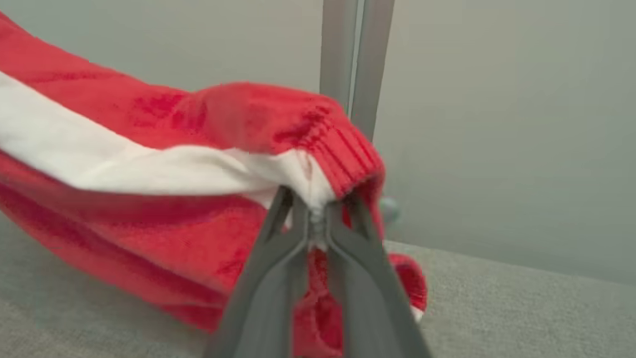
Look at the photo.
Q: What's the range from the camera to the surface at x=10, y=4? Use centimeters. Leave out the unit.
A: 47.2
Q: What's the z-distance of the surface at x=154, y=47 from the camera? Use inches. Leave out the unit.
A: 18.0
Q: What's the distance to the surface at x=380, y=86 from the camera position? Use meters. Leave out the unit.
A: 0.421
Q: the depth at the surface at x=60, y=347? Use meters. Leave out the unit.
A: 0.171
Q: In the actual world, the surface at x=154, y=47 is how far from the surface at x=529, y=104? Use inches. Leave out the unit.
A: 15.9
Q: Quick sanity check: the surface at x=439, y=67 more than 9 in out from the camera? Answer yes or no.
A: yes
